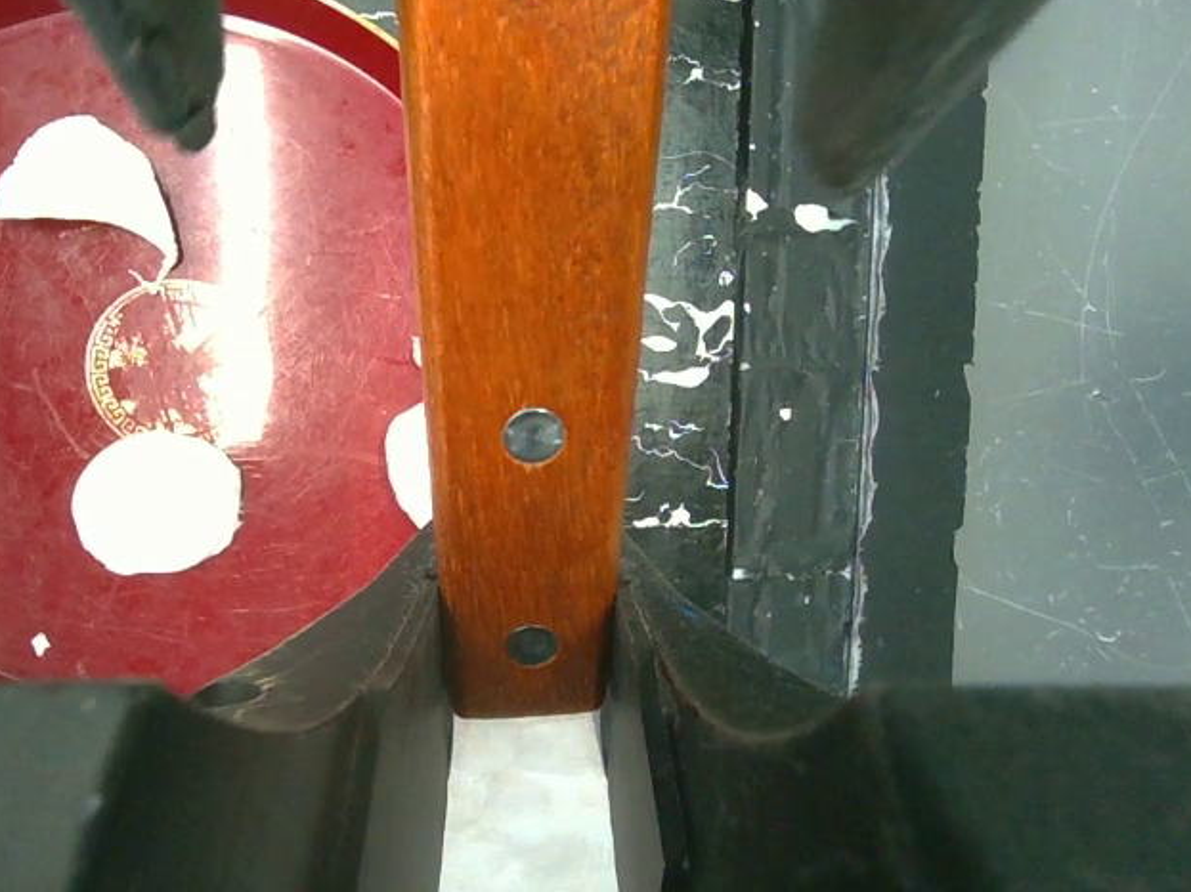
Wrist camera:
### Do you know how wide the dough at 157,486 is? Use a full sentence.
The width across the dough at 157,486 works out to 64 millimetres.

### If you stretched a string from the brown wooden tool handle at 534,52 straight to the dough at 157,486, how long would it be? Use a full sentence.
Between the brown wooden tool handle at 534,52 and the dough at 157,486, the distance is 300 millimetres.

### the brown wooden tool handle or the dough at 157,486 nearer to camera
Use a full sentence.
From the camera's viewpoint, the closer of the brown wooden tool handle and the dough at 157,486 is the brown wooden tool handle.

